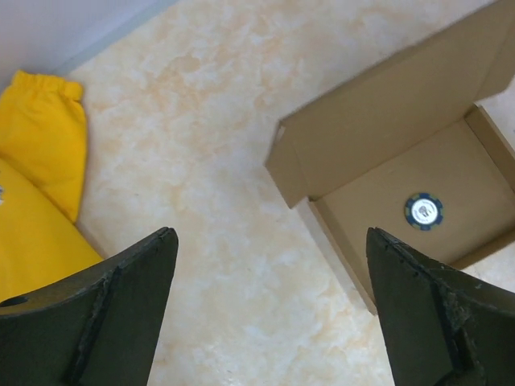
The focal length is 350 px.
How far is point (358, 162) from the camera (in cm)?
34.8
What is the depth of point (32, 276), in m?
0.342
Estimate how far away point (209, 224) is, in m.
0.397
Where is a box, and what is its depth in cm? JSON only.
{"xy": [393, 138], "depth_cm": 33.7}
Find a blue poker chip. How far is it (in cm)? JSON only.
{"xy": [422, 205], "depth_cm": 37.2}
